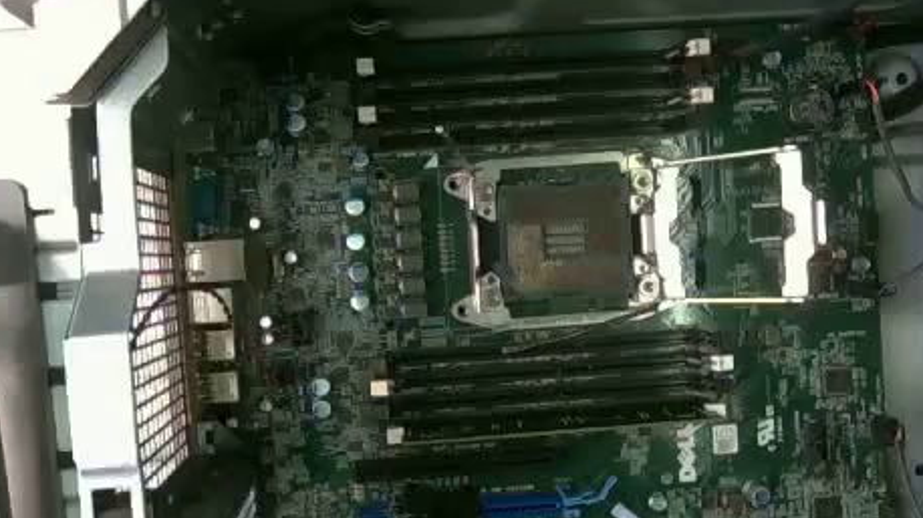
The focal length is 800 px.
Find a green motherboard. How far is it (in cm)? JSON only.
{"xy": [446, 315], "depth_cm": 35.3}
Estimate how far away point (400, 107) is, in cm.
34.7
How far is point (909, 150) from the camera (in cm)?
36.6
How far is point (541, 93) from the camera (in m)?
0.351
